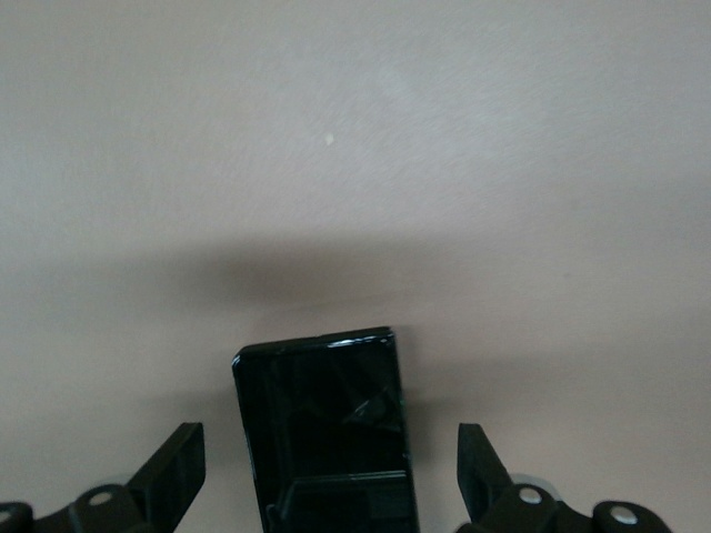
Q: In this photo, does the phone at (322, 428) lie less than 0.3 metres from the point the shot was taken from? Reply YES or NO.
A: YES.
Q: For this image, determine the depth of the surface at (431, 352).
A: 198 millimetres.
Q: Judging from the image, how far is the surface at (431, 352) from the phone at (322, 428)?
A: 59 millimetres.
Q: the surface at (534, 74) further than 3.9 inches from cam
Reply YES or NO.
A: YES.
